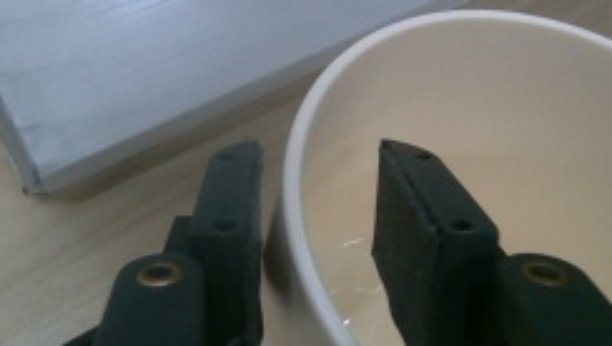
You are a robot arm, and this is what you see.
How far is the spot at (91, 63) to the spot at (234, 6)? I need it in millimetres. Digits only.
58
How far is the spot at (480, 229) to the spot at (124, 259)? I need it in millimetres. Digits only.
118
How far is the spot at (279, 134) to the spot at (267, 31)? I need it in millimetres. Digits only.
39
